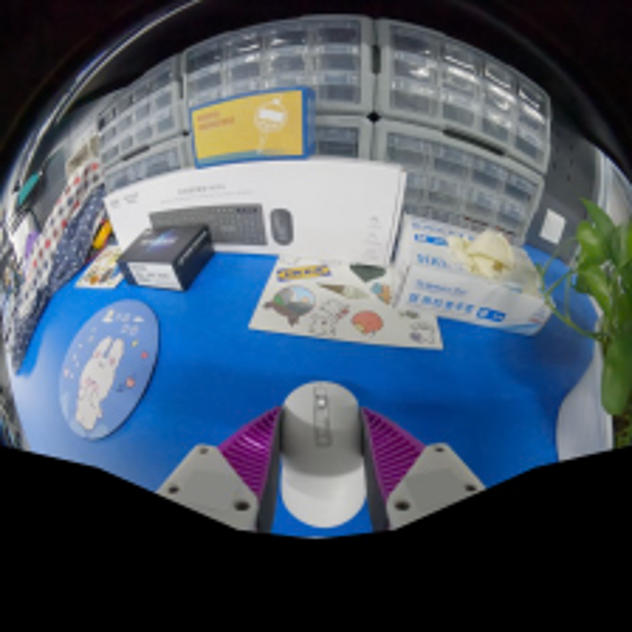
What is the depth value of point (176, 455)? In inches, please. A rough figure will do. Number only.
6

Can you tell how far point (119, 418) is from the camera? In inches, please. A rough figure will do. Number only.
7

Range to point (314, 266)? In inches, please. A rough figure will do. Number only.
13

